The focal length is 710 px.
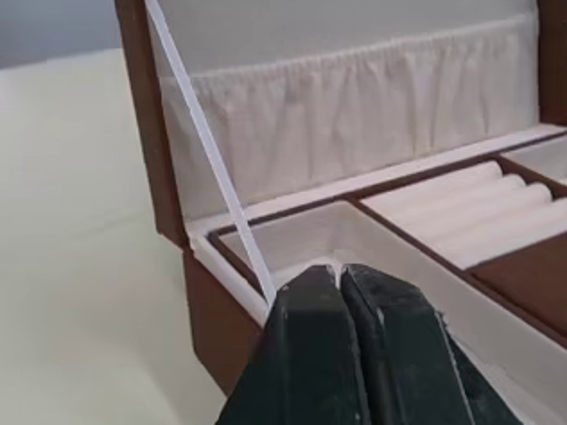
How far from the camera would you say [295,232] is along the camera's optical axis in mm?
287

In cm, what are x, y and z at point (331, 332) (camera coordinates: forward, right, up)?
(7.5, 0.5, -1.3)

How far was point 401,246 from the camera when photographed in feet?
0.874

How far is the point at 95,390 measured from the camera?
0.278 meters

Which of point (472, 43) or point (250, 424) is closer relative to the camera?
point (250, 424)

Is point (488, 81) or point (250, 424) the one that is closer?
point (250, 424)

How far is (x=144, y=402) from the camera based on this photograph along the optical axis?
0.889ft

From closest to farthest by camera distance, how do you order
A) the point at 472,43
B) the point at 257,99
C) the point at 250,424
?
the point at 250,424 < the point at 257,99 < the point at 472,43

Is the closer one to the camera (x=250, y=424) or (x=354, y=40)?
(x=250, y=424)

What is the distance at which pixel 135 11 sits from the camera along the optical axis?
0.248 metres

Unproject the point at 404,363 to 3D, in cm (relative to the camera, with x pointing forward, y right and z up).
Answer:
(7.0, 1.2, -1.5)

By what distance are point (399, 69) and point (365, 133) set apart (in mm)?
34

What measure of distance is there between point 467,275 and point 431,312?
170 millimetres

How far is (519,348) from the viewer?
216mm

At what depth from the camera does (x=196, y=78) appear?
11.19 inches

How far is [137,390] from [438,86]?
0.198 metres

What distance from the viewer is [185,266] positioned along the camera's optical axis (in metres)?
0.276

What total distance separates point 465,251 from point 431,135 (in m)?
0.104

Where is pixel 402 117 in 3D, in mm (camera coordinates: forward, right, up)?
(338, 57, 45)

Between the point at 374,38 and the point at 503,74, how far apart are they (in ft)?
0.269

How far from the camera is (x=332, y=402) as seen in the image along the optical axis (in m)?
0.065

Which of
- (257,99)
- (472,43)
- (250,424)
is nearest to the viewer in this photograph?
(250,424)
